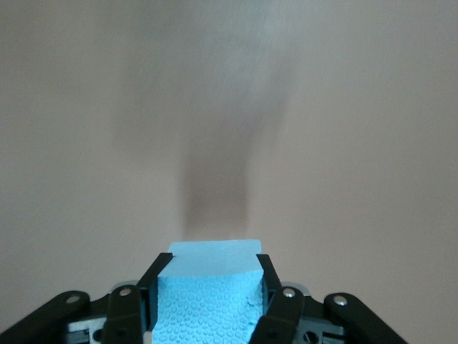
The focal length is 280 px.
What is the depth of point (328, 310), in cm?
10.8
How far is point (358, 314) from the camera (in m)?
0.100
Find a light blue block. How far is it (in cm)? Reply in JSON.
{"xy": [210, 286], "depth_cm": 13.2}
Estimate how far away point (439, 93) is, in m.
0.278
